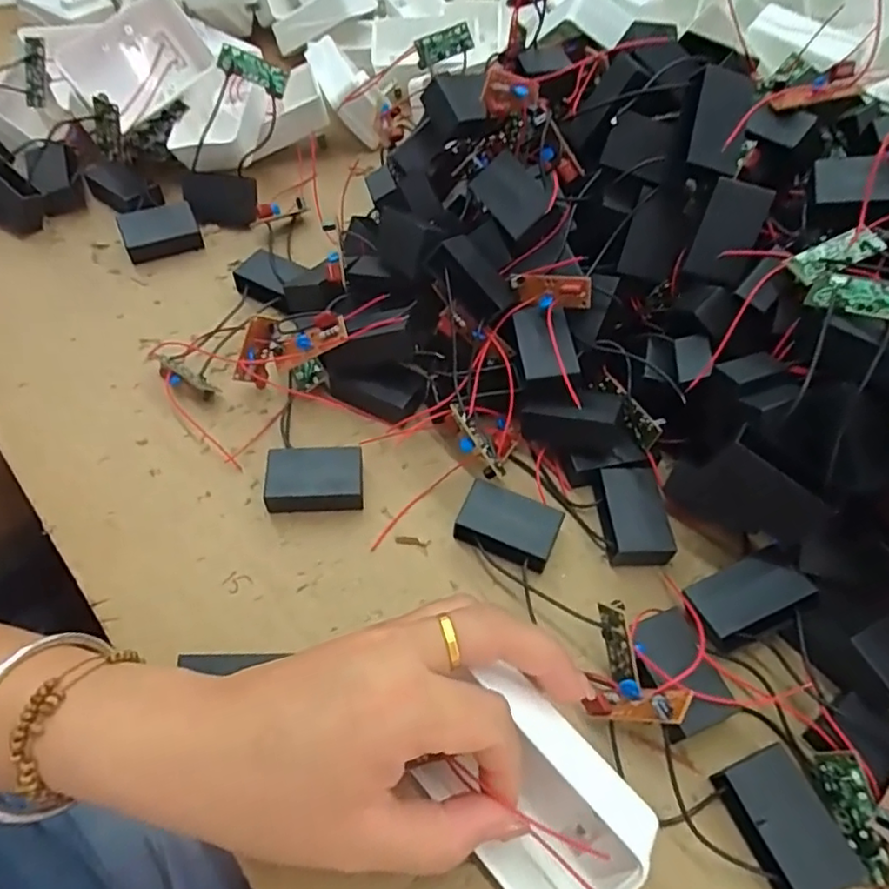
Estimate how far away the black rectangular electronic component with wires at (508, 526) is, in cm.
30.4
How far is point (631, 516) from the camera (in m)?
0.301
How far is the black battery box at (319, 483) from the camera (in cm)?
31.4
